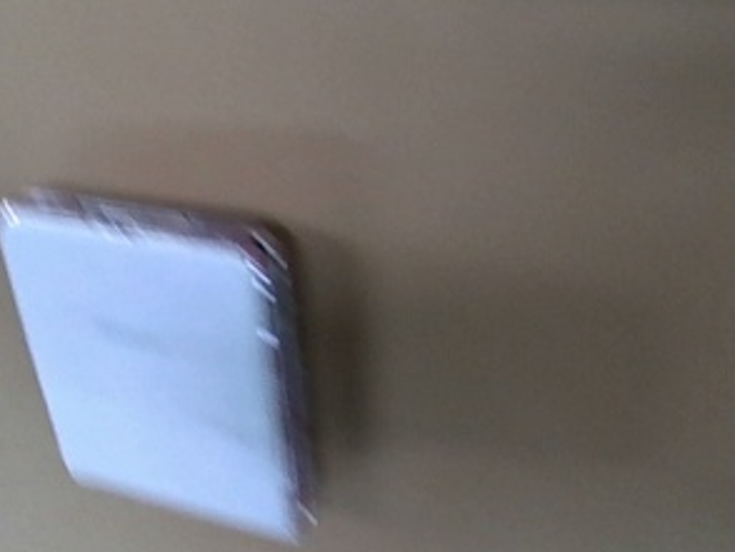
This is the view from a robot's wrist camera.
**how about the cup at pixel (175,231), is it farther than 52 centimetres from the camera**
cup not found

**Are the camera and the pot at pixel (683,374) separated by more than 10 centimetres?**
pot not visible

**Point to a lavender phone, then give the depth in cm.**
(166,360), 24 centimetres

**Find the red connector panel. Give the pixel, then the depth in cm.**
red connector panel not visible

